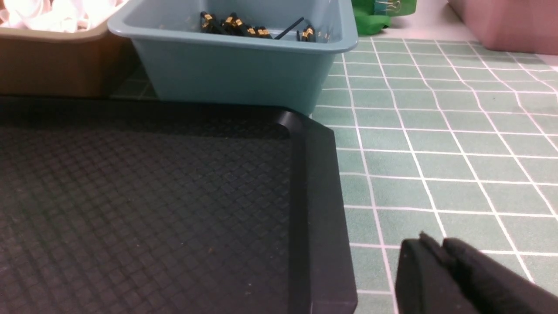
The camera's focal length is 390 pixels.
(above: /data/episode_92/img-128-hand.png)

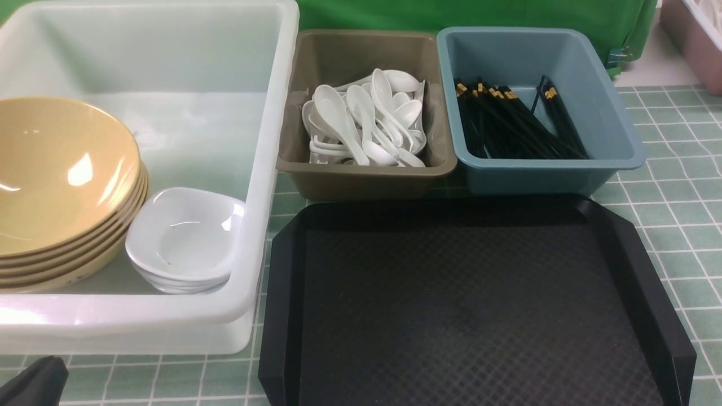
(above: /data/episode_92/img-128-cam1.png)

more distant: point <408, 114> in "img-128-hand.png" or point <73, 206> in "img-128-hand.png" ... point <408, 114> in "img-128-hand.png"
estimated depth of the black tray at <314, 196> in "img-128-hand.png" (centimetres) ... 30.9
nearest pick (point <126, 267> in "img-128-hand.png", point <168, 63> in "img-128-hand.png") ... point <126, 267> in "img-128-hand.png"
